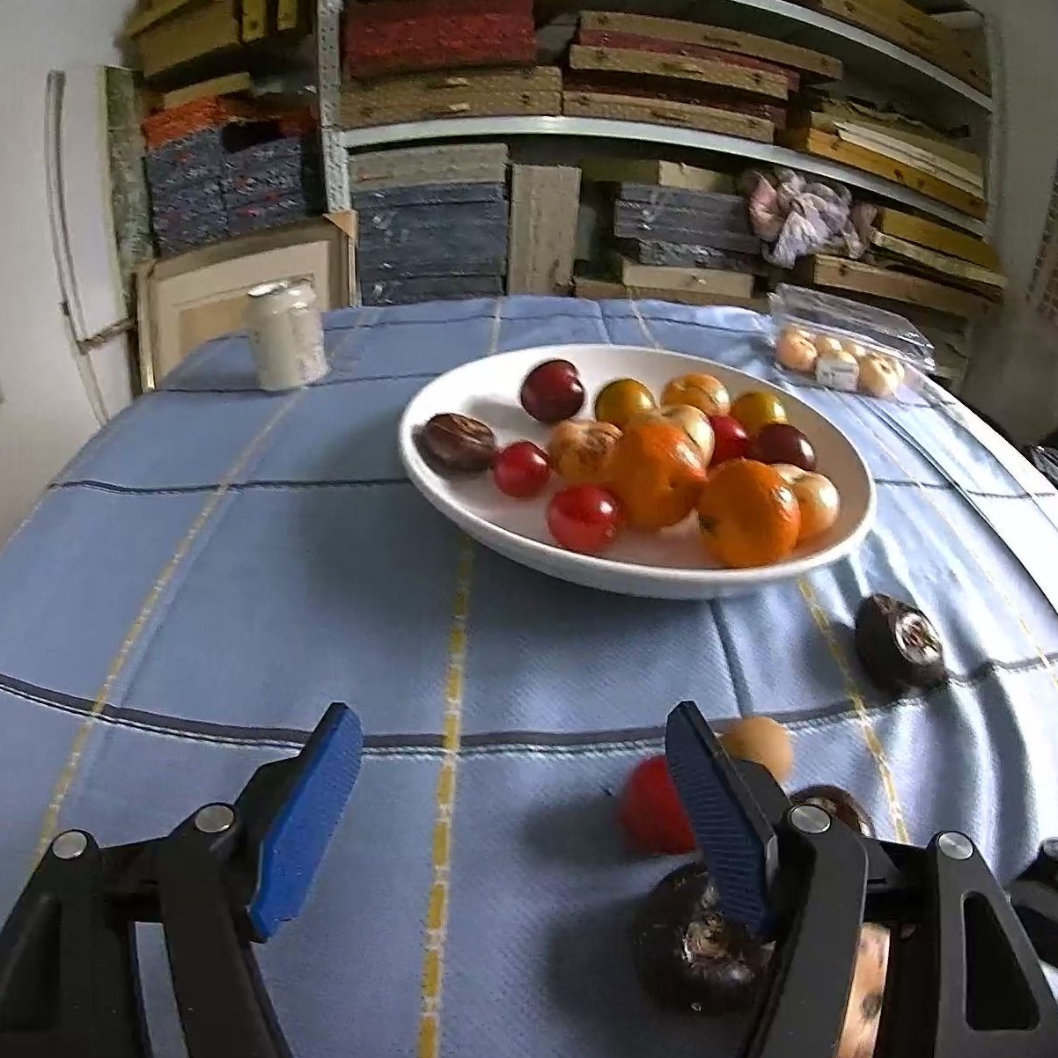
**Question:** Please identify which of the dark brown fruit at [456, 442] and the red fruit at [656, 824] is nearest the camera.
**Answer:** Looks like the red fruit.

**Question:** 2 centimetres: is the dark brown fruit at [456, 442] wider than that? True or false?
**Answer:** true

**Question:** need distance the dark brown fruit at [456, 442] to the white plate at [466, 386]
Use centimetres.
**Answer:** I'd say 8.4 centimetres.

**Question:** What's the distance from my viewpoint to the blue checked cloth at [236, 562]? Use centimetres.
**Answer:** The blue checked cloth at [236, 562] sits about 24.7 centimetres away.

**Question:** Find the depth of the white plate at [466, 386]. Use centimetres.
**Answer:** 32.6 centimetres or so.

